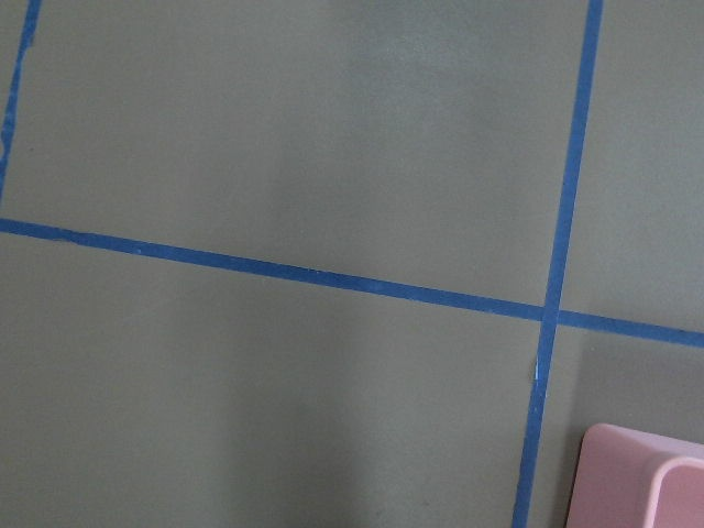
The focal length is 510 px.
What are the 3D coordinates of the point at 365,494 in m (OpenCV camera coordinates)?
(0.008, 0.157, 0.343)

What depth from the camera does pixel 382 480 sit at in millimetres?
343

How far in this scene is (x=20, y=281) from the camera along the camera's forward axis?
36.1 cm

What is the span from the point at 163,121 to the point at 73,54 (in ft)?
0.28

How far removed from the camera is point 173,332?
35.4cm

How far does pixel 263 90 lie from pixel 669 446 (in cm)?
33.8

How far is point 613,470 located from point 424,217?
0.620 ft

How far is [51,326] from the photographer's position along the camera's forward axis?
358mm

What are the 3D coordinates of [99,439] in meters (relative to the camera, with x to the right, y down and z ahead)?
(-0.176, 0.123, 0.351)

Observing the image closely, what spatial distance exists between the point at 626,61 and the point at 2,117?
1.462 feet

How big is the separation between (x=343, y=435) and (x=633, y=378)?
19.8 cm

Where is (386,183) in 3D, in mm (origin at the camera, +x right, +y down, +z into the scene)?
(23, -55, 353)

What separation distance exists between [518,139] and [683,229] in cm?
12.6

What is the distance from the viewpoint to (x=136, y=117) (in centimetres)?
36.4

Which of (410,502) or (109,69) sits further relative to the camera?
(109,69)

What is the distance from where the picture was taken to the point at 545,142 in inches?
13.78

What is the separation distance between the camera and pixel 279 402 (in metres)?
0.35

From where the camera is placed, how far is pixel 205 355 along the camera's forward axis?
35.2cm

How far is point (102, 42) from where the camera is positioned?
368 millimetres
